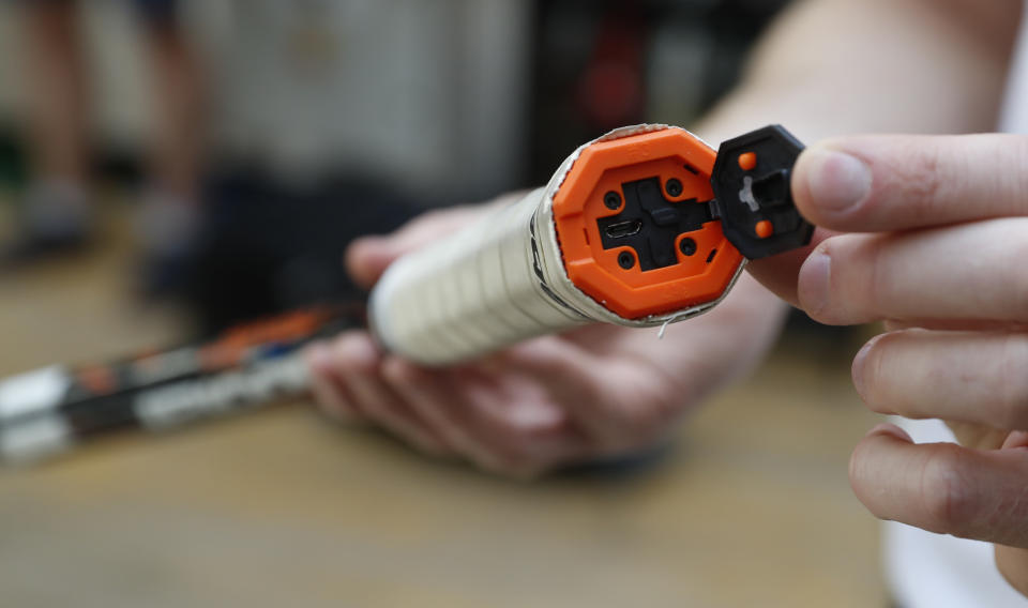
Along the viewing direction, how far away is the white grip wrap at [492, 286]? Use millimetres.
=> 303 millimetres.
Does point [1006, 390] or point [628, 347] sit farther from the camera?
=> Point [628, 347].
For this image, determine the depth of the removable black cap at [759, 193]. Use millimetres.
=> 252 millimetres.
From where this photo was taken, how far away is the octagonal orange end cap at [644, 226]? Use millimetres.
=> 260 millimetres.
how far is it the removable black cap at [759, 193] to the octagonal orange end cap at [644, 226]
Use millimetres.
=> 24 millimetres.
